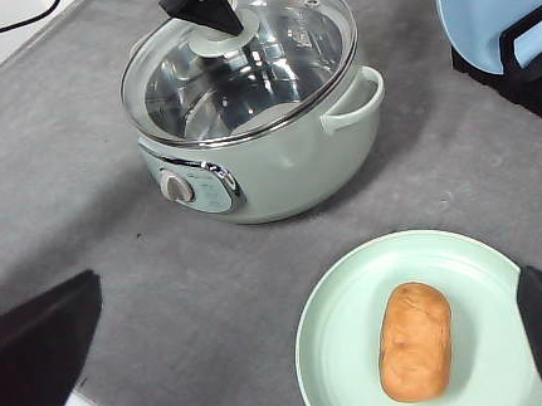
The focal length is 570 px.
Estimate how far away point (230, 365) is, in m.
0.495
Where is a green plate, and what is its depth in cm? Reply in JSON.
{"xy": [494, 404], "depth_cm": 41.7}
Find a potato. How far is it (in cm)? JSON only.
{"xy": [416, 322], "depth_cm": 42.0}
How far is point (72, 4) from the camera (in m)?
1.024
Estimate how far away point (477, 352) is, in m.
0.444
